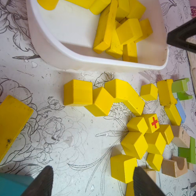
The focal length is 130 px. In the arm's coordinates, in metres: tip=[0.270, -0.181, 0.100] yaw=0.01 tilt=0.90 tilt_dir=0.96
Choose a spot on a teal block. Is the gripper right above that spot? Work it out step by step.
Teal block: at (1, 191)
Spot straight below the gripper: (51, 155)
Gap right in the picture ≈ -0.049 m
Gap up in the picture ≈ -0.024 m
Picture right, in the arm's axes = (cos(yaw), sin(yaw)) = (cos(0.01), sin(0.01)) = (1.000, 0.010)
Picture up, in the arm's axes = (-sin(yaw), cos(yaw)) = (-0.010, 1.000)
Move = gap right × picture right + gap up × picture up = -0.049 × (1.000, 0.010) + (-0.024) × (-0.010, 1.000) = (-0.049, -0.024) m
New position = tip + move = (0.270, -0.181) + (-0.049, -0.024) = (0.221, -0.205) m
Distance to move = √((-0.049)² + (-0.024)²) = 0.055 m
Lined up (within 0.02 m)? 0.055 ≥ 0.02, so no
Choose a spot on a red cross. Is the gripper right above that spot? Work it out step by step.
Red cross: at (153, 123)
Spot straight below the gripper: (51, 155)
Gap right in the picture ≈ 0.183 m
Gap up in the picture ≈ 0.041 m
Picture right, in the arm's axes = (cos(yaw), sin(yaw)) = (cos(0.01), sin(0.01)) = (1.000, 0.010)
Picture up, in the arm's axes = (-sin(yaw), cos(yaw)) = (-0.010, 1.000)
Move = gap right × picture right + gap up × picture up = 0.183 × (1.000, 0.010) + 0.041 × (-0.010, 1.000) = (0.183, 0.043) m
New position = tip + move = (0.270, -0.181) + (0.183, 0.043) = (0.453, -0.138) m
Distance to move = √(0.183² + 0.043²) = 0.188 m
Lined up (within 0.02 m)? 0.188 ≥ 0.02, so no
